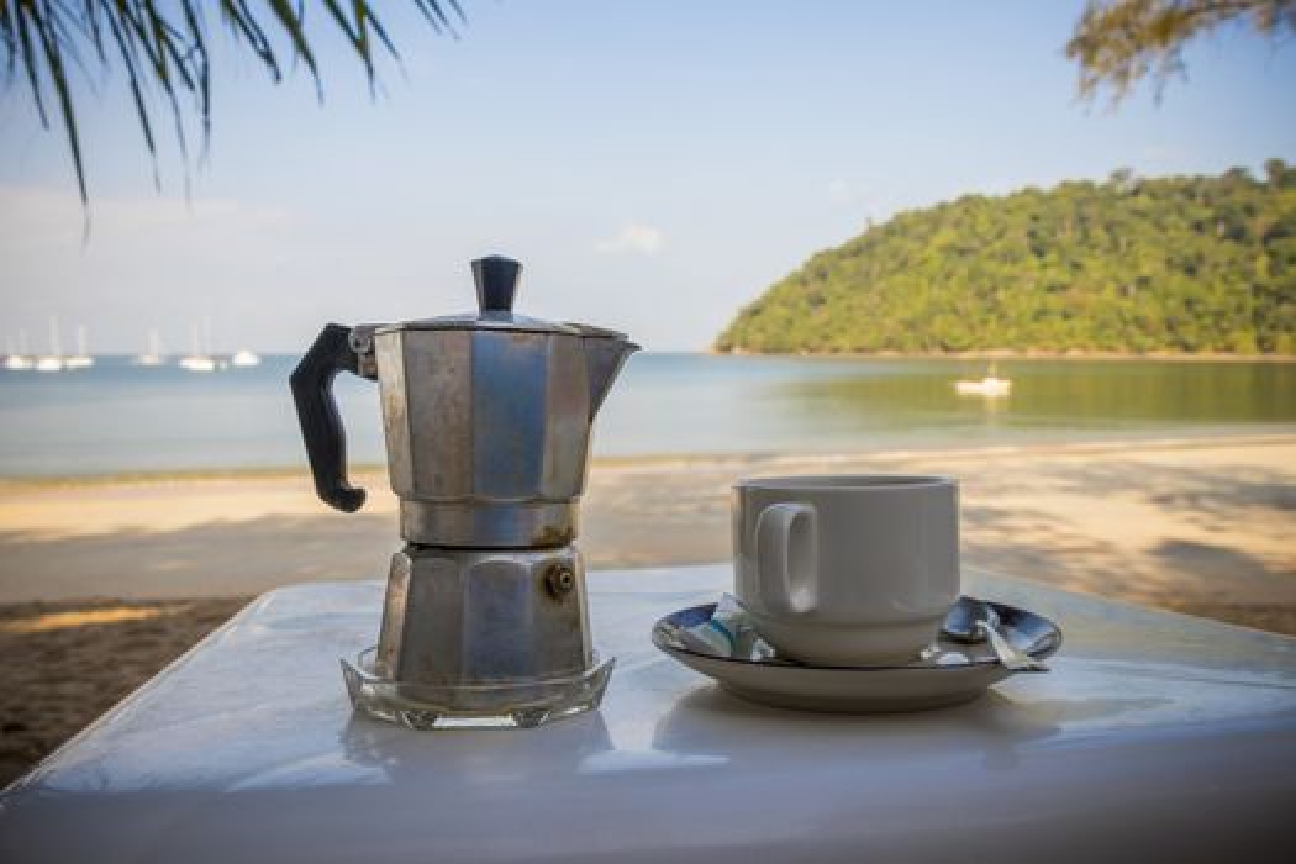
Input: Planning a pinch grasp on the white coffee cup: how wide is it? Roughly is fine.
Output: 75 mm, roughly.
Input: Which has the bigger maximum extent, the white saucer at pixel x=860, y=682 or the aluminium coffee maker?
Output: The aluminium coffee maker, at its longest.
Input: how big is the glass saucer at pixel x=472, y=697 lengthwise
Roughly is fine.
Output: around 89 mm
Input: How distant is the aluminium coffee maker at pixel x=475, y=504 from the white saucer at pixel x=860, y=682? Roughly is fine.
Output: roughly 156 mm
